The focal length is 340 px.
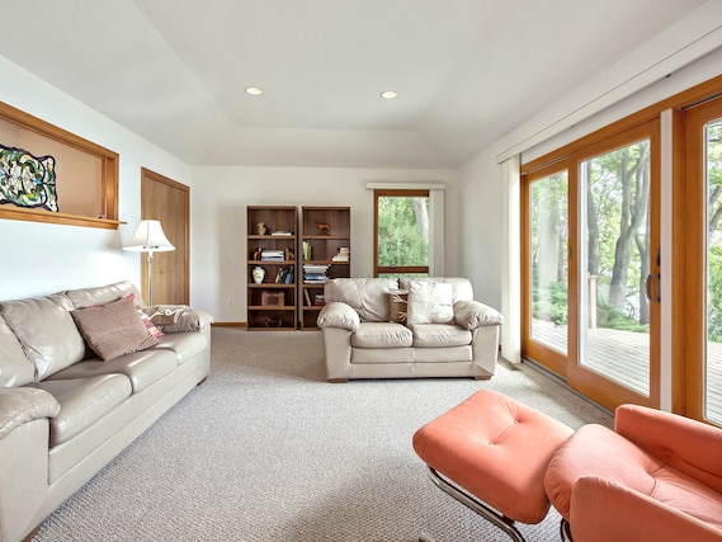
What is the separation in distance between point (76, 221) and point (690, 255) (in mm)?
4282

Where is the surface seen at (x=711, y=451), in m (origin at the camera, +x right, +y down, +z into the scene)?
(1.14, 0.58, 1.11)

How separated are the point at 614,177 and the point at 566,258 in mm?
748

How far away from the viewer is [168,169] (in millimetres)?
4247

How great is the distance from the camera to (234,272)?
5005mm

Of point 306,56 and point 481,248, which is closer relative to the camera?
point 306,56

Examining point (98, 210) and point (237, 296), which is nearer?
point (98, 210)

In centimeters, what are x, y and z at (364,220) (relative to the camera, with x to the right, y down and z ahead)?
(5, -77, 506)

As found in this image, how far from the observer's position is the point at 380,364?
290cm

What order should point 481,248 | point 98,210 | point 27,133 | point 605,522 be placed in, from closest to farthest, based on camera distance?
point 605,522, point 27,133, point 98,210, point 481,248

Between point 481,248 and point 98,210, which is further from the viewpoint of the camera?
point 481,248

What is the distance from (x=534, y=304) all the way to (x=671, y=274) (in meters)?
1.54

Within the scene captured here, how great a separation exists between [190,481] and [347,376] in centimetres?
145

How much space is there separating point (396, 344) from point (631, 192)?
6.55 feet

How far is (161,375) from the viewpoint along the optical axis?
6.91 feet

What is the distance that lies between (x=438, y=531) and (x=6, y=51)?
3.67m

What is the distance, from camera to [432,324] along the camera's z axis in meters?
3.15

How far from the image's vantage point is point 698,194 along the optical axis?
1842mm

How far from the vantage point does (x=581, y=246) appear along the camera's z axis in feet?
8.94

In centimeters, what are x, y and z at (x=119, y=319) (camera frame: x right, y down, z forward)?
(-170, 34, 235)

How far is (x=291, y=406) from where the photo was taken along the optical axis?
2457 mm

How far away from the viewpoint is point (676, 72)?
6.12 feet

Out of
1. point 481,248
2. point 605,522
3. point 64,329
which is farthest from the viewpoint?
point 481,248
